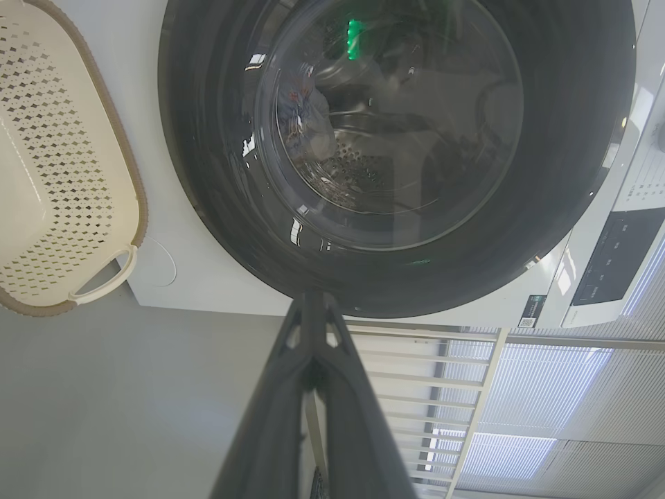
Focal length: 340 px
Tell me if the door at (212, 159) is farther away than point (183, 220). Reply YES or NO.
NO.
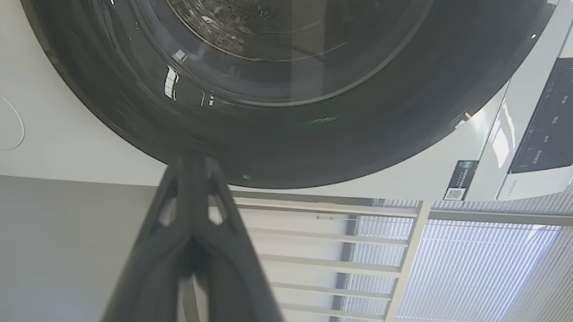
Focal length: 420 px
Tell me if point (569, 152) is farther away than point (430, 36). Reply YES or NO.
YES.
